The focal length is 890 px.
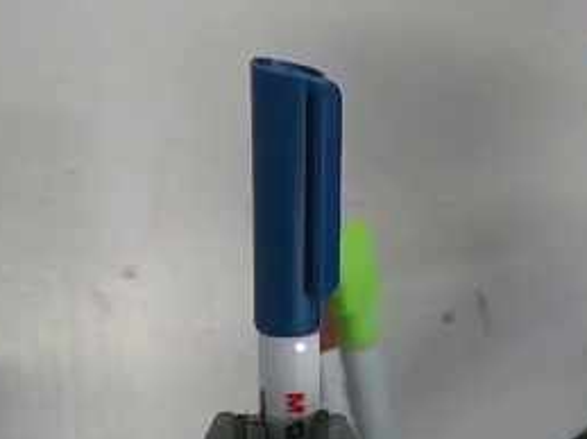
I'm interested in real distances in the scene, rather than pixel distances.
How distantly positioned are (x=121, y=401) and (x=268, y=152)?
4.13 inches

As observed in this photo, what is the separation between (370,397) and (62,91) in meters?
0.118

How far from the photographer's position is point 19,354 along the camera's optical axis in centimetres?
20.0

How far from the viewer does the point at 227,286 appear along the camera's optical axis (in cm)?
23.3

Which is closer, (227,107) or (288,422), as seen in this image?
(288,422)

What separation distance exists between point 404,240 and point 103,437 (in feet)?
0.363

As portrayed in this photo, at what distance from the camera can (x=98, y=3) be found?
8.62 inches

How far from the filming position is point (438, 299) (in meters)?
0.278

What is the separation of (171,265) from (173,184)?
2.1 centimetres

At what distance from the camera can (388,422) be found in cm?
25.9

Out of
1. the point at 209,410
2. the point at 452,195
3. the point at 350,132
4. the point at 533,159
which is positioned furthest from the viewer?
the point at 533,159

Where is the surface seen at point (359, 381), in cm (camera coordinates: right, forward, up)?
(1.9, 24.9, -4.6)

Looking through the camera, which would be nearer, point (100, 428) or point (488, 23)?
point (100, 428)

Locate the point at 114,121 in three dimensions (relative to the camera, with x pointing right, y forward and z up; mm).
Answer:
(-43, 219, 23)

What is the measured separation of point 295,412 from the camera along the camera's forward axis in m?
0.138

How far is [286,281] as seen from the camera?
0.437 ft

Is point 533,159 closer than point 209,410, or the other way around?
point 209,410

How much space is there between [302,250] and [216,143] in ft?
0.351

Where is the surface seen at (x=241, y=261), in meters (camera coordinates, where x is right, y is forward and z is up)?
(-0.014, 0.237, -0.012)

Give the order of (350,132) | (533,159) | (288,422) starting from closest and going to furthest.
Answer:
(288,422) → (350,132) → (533,159)

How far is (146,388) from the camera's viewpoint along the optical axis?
217 mm

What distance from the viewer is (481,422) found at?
286 mm
